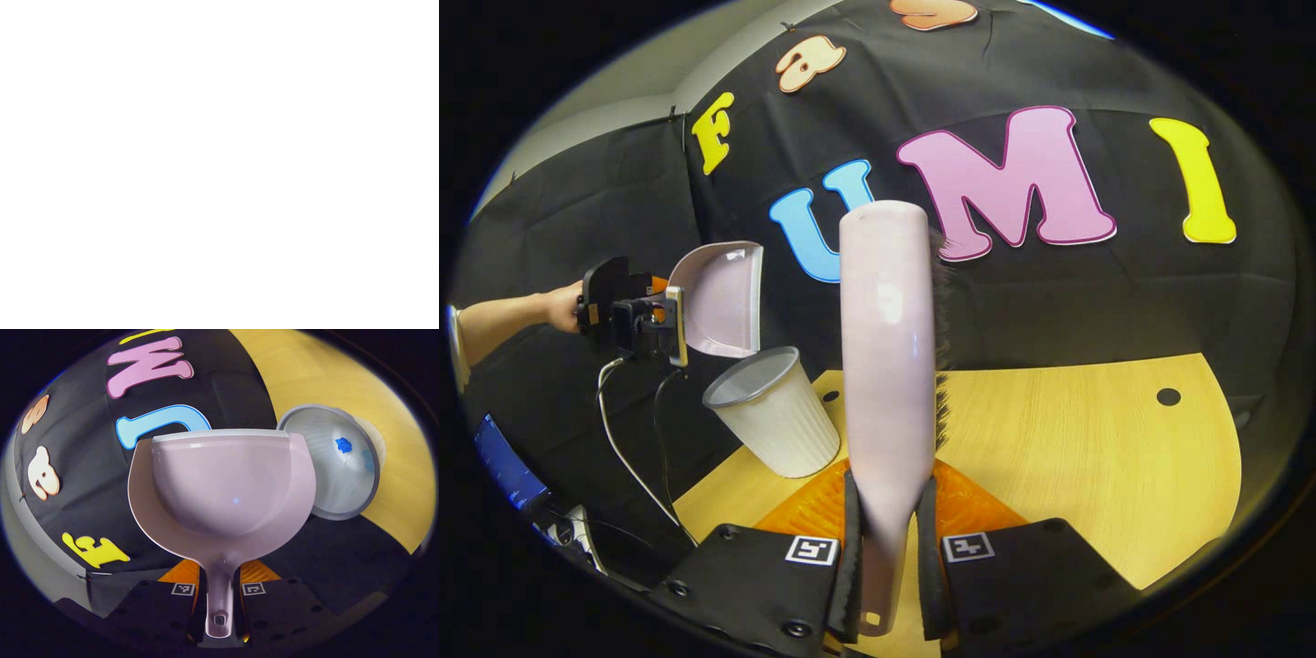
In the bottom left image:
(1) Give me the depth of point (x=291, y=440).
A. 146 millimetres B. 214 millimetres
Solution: A
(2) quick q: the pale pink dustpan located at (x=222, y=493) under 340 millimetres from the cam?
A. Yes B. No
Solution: A
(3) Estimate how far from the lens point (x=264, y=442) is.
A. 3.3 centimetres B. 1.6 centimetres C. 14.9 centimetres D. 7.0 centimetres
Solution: C
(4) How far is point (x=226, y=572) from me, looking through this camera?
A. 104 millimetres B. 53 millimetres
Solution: A
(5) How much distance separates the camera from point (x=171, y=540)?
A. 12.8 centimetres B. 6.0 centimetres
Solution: A
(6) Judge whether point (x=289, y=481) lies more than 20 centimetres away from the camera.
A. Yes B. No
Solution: B
